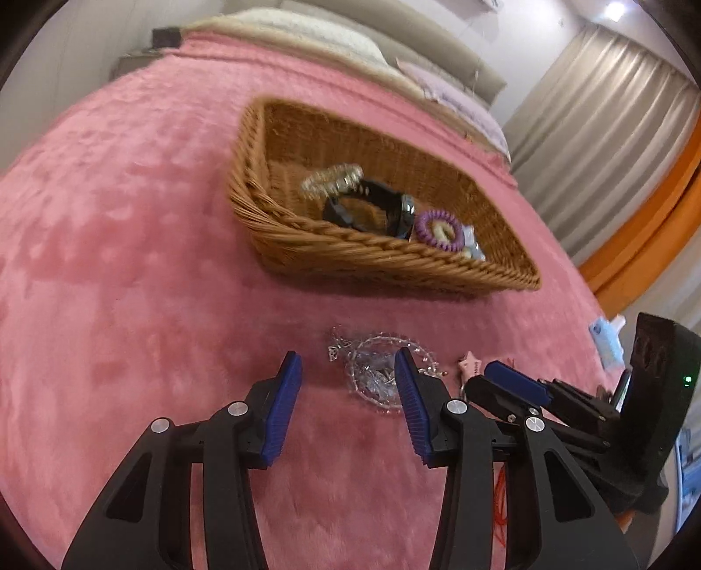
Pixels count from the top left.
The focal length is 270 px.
[request] For this photo, is pixel (395, 288) or pixel (506, 168) closer to the camera?
[reply] pixel (395, 288)
[request] I want the one farther from the camera, pixel (322, 274) or pixel (185, 493).
[reply] pixel (322, 274)
[request] Tell me how far into the scene pixel (353, 128) sits, measured from the camera.
[reply] 23.3 centimetres
[request] Camera-wise, pixel (471, 414) or pixel (398, 358), which is closer?
[reply] pixel (471, 414)
[request] Not the pixel distance, the real one: how far is pixel (322, 274) from pixel (398, 358)?
[reply] 8.4 centimetres
